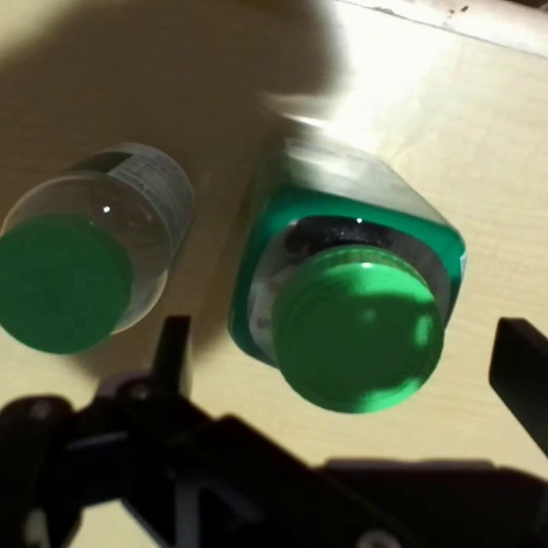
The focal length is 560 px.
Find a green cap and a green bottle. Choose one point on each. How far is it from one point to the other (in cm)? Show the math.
Green cap: at (358, 328), depth: about 17.2 cm
Green bottle: at (352, 267), depth: about 17.1 cm
Offset in the image plane: about 1.9 cm
Depth offset = 17.2 - 17.1 = 0.1 cm
Straight-line distance = sqrt(offset in the image plane^2 + depth offset^2) = sqrt(1.9^2 + 0.1^2) = 1.9 cm
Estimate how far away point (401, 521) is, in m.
0.08
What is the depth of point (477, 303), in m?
0.40
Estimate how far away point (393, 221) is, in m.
0.20
